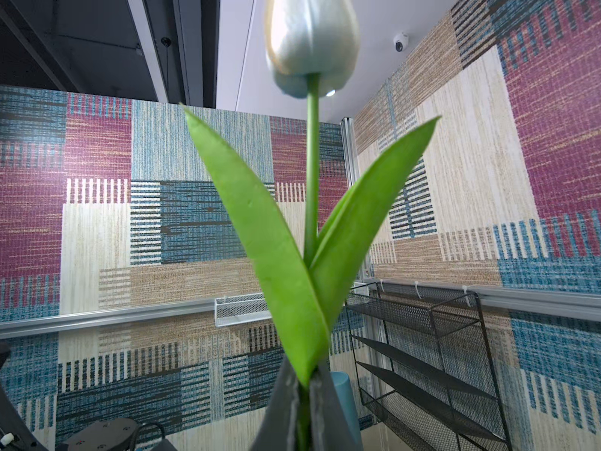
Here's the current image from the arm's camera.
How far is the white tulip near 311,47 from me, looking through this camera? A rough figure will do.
8 cm or so.

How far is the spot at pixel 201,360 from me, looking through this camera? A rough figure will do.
69 cm or so.

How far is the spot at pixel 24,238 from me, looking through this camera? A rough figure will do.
59 cm or so.

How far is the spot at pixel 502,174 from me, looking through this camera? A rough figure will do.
46 cm or so.

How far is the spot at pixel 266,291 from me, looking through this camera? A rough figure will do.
8 cm or so.

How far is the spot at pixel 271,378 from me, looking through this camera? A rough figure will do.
74 cm or so.

